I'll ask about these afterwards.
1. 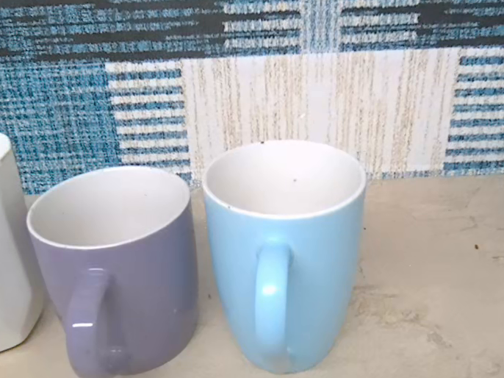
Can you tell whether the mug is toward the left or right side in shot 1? Left
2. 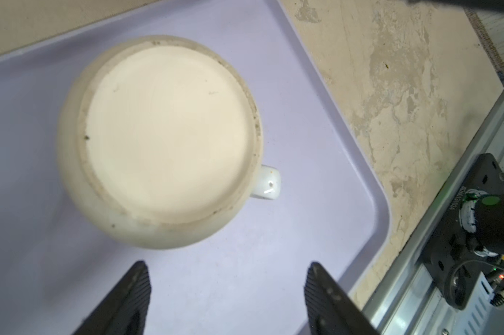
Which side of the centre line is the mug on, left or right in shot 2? Left
